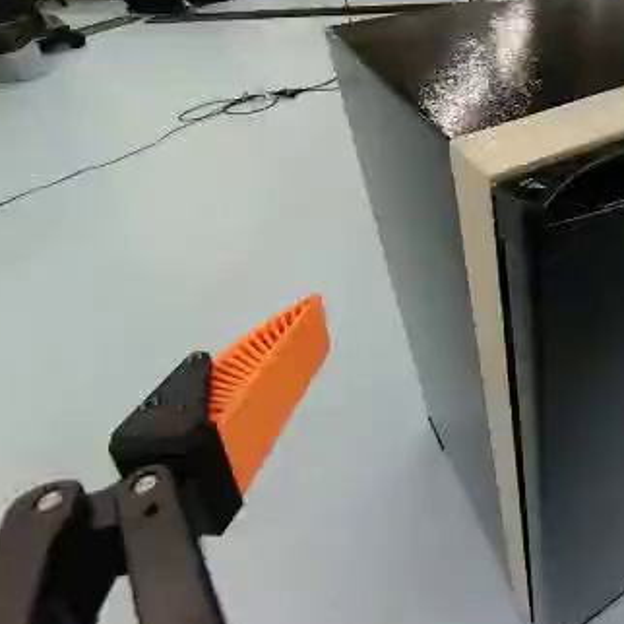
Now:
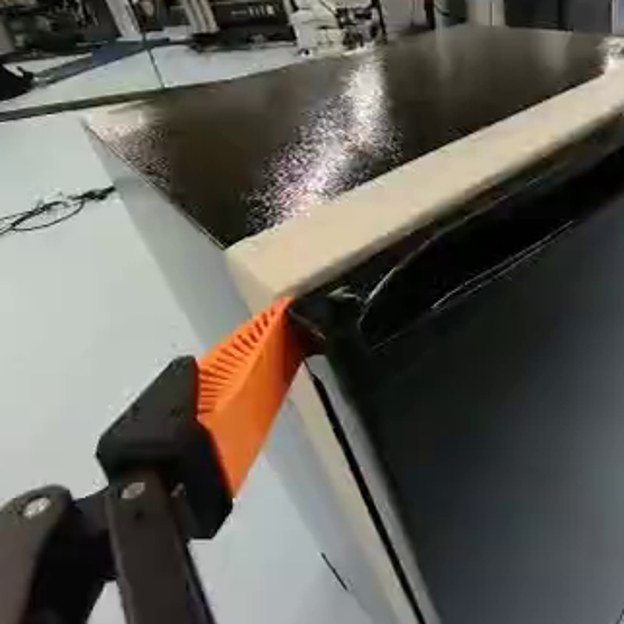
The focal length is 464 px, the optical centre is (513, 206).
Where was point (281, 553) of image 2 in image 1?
[396, 407]
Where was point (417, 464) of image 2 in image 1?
[555, 328]
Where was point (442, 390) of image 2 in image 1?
[586, 278]
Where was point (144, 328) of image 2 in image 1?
[313, 209]
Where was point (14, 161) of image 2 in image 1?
[227, 55]
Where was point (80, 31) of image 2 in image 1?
out of view
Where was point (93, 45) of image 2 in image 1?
out of view
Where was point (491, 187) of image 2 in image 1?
out of view
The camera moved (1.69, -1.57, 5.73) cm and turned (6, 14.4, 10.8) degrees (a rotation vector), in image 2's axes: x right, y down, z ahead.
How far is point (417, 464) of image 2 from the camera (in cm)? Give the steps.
Same point in image 1: (555, 328)
Lens distortion: small
With the camera's turn undone = (555, 328) rotated by (-6, -14.4, -10.8) degrees = (466, 383)
Shift in y = 383 − 464 = -81 px
Pixels from centre = 383 − 206 = 177 px
Depth = (focal length × move down − pixels from centre × move ahead) / shift = (464 × (-1.57) − 177 × 5.73) / (-81) = (-728.48 − 1014.21) / (-81) = -1742.69 / (-81) = 21.5 cm
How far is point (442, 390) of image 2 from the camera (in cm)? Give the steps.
Same point in image 1: (586, 278)
Lens distortion: small
With the camera's turn undone = (586, 278) rotated by (-6, -14.4, -10.8) degrees = (487, 323)
Shift in y = 323 − 390 = -67 px
Pixels from centre = 323 − 206 = 117 px
Depth = (focal length × move down − pixels from centre × move ahead) / shift = (464 × (-1.57) − 117 × 5.73) / (-67) = (-728.48 − 670.41) / (-67) = -1398.89 / (-67) = 20.9 cm
